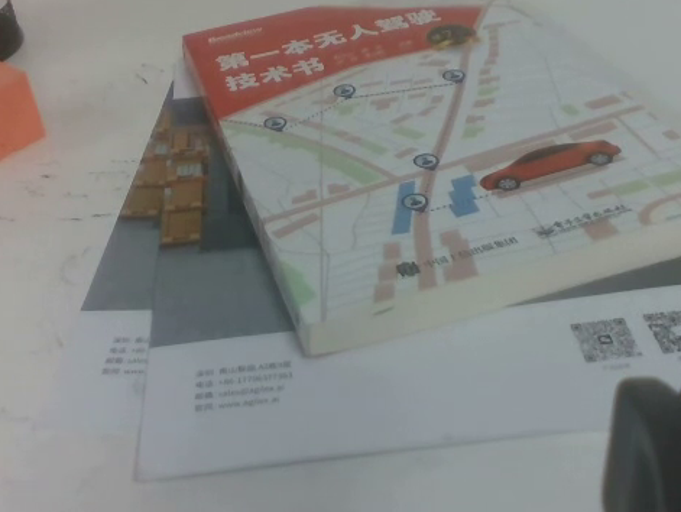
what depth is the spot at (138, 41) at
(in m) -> 0.554
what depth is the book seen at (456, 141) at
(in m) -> 0.399
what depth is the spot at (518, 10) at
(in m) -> 0.515
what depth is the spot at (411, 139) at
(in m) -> 0.402
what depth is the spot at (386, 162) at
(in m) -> 0.385
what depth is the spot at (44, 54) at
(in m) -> 0.545
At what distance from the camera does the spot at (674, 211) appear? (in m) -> 0.345
